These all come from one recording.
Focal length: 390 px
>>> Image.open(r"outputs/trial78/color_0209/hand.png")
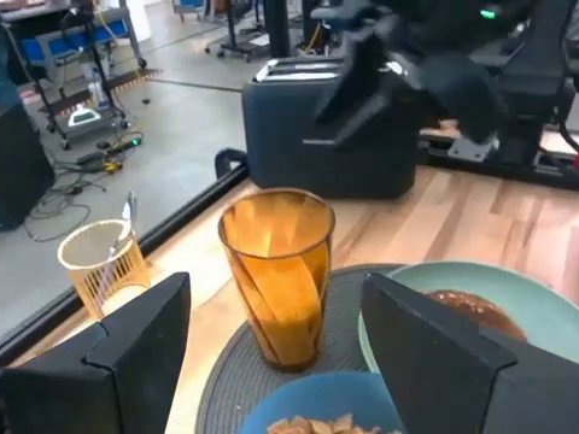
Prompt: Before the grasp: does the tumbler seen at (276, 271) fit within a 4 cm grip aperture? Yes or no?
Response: no

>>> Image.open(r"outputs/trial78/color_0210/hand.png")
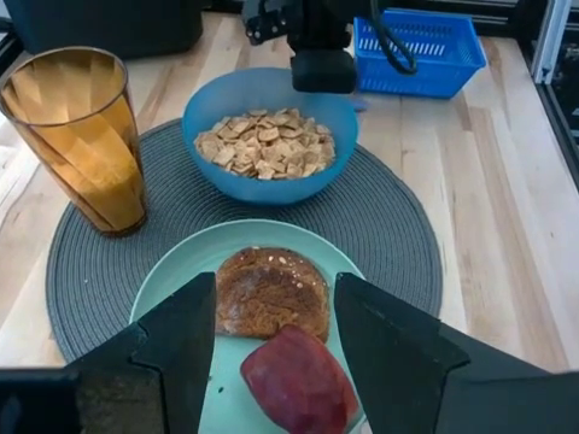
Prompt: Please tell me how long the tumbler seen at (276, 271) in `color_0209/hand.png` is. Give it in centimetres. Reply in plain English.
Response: The maximum extent of the tumbler seen at (276, 271) in `color_0209/hand.png` is roughly 15.5 cm.

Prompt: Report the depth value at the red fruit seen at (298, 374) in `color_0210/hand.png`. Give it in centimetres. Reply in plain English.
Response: From the lens, the red fruit seen at (298, 374) in `color_0210/hand.png` is about 25.9 cm away.

